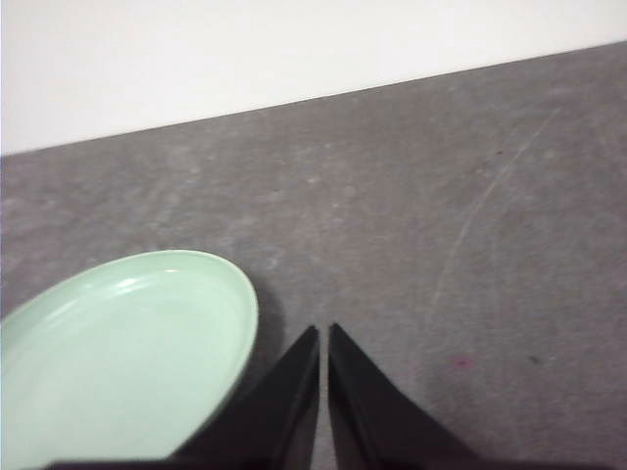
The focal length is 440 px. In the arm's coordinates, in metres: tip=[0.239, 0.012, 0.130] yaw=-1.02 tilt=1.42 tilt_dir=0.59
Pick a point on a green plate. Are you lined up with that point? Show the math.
Green plate: pixel (129, 352)
Going straight down, the gripper lands: below the image
Gap right in the image: about -0.159 m
Gap up in the image: about 0.127 m
Image right, in the arm's axes = (cos(yaw), sin(yaw)) = (cos(-1.02), sin(-1.02)) = (0.523, -0.852)
Image up, in the arm's axes = (-sin(yaw), cos(yaw)) = (0.852, 0.523)
Move = gap right * image right + gap up * image up = -0.159 * (0.523, -0.852) + 0.127 * (0.852, 0.523) = (0.025, 0.202) m
Goal = tip + move = (0.239, 0.012) + (0.025, 0.202) = (0.264, 0.214) m
Distance to move = sqrt(0.025^2 + 0.202^2) = 0.204 m
Lined up (within 0.02 m)? 0.204 >= 0.02, so no
